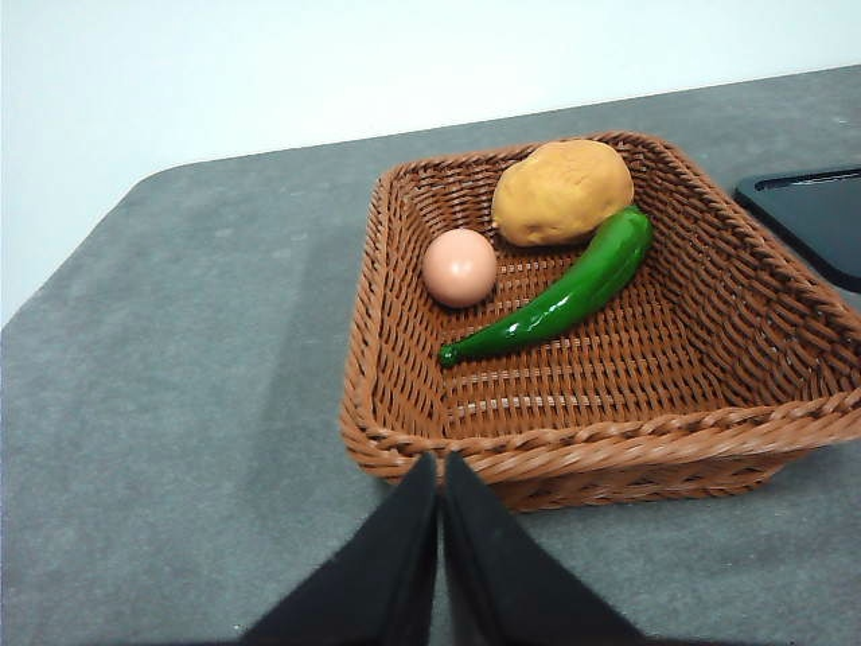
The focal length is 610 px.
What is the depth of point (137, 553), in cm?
25.5
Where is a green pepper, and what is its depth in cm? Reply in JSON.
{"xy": [560, 291], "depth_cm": 31.9}
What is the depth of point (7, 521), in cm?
27.9
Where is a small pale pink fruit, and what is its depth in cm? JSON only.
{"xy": [460, 265], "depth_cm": 33.8}
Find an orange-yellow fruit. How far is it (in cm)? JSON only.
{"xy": [561, 193], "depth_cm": 36.5}
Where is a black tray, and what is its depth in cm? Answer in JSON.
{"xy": [813, 216], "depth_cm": 42.3}
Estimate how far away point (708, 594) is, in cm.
21.4
